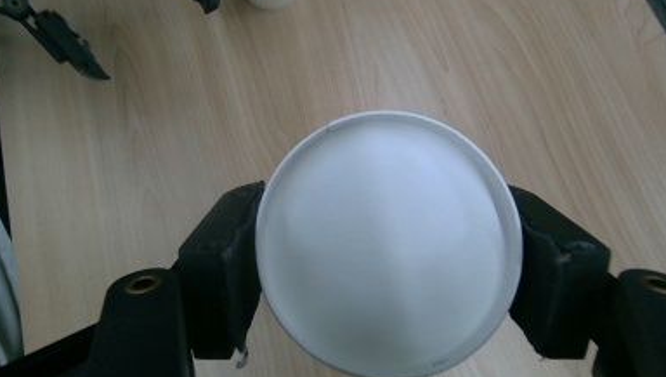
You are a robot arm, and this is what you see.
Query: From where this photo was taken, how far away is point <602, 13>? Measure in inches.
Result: Approx. 12.9 in.
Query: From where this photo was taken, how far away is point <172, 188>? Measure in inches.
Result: Approx. 13.0 in.
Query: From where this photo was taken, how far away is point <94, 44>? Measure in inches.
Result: Approx. 14.6 in.
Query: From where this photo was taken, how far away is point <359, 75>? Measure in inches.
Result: Approx. 13.2 in.
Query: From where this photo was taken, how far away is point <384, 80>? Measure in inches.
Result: Approx. 13.1 in.
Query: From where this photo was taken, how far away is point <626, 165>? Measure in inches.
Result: Approx. 11.7 in.
